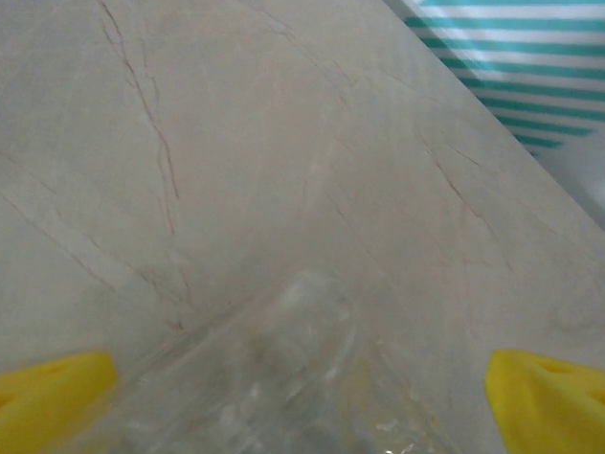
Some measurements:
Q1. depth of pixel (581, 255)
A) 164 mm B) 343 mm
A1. A

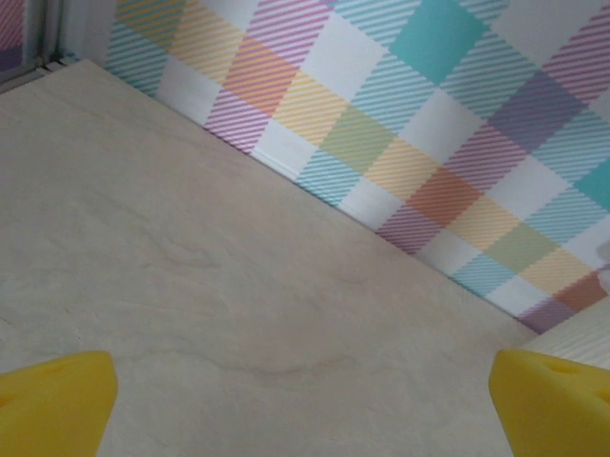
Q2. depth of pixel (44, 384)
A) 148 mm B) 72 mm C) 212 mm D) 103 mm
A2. B

